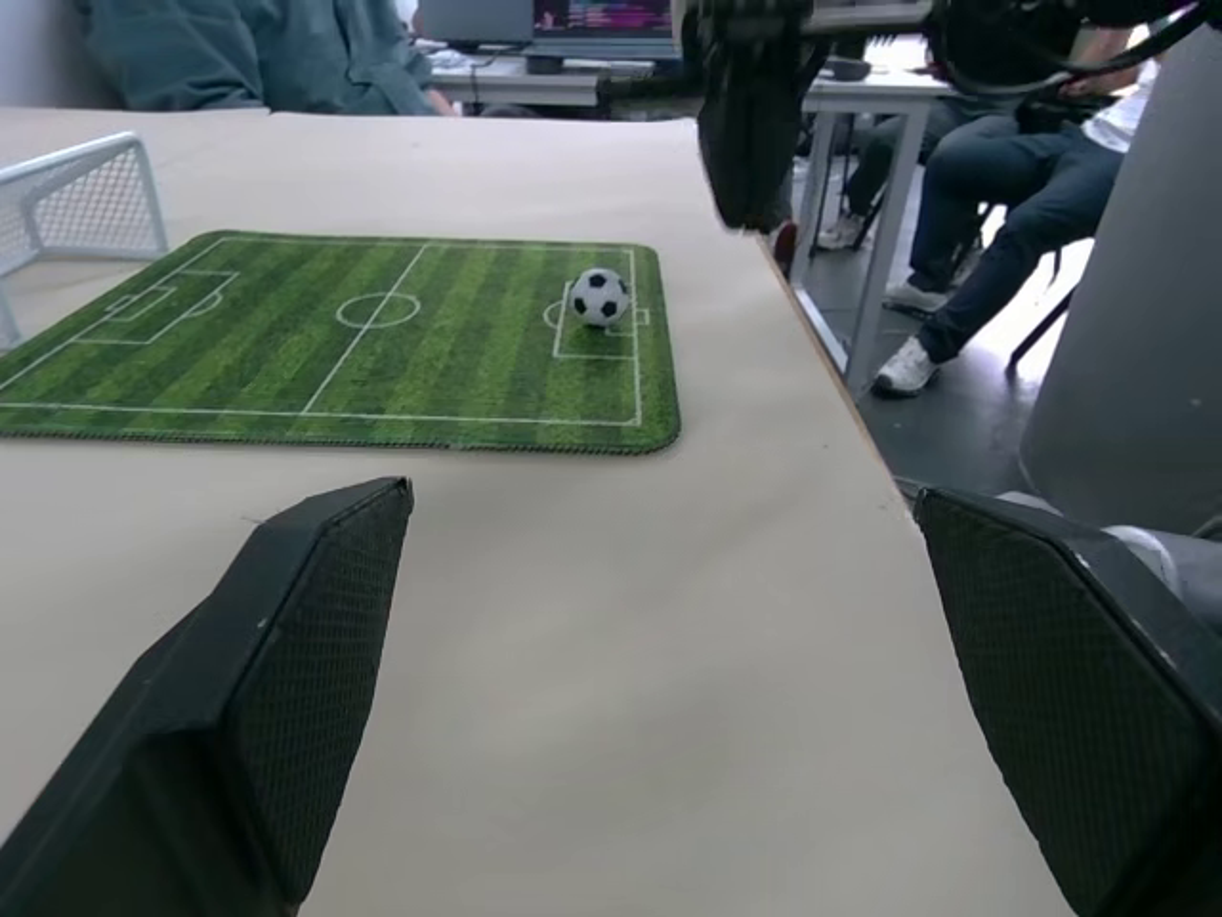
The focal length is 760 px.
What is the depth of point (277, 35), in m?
1.01
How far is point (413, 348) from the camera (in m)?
0.27
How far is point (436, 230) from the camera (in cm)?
39.9
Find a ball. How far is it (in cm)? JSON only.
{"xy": [600, 300], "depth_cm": 29.0}
